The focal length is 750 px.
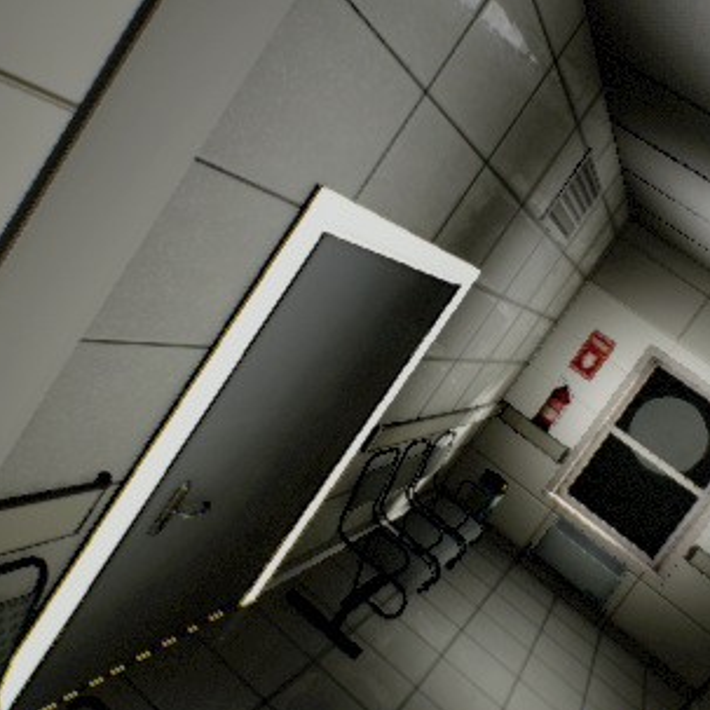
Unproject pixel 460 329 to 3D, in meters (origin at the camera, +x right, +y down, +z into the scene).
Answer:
(0.63, -0.15, 4.32)

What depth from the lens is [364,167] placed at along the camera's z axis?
7.49ft

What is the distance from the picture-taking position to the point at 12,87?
128 centimetres

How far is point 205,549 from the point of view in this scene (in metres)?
3.24

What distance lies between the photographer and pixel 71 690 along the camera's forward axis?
306 cm

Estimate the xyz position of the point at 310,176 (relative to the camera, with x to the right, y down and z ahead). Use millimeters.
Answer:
(-109, -492, 2089)

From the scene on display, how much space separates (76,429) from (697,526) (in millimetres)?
6011

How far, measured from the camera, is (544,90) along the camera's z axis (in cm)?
302

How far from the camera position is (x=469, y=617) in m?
5.55

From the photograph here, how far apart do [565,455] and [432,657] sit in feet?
9.19

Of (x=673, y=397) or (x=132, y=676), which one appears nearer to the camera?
(x=132, y=676)

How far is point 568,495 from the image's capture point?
23.2 feet

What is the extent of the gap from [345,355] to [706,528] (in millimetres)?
4916

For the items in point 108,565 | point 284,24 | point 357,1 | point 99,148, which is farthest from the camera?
point 108,565

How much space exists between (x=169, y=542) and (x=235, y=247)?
1.35 m

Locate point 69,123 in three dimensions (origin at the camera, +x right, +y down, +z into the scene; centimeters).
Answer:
(-49, -41, 139)

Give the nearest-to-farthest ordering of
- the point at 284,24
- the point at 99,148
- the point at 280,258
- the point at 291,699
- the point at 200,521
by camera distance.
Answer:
the point at 99,148 → the point at 284,24 → the point at 280,258 → the point at 200,521 → the point at 291,699

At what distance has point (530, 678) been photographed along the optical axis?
5243mm

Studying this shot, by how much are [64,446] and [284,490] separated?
5.44 feet

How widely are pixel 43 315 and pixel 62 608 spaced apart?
1.30 meters

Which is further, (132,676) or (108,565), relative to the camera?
(132,676)

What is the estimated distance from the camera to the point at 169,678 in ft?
11.4

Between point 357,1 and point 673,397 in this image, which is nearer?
point 357,1
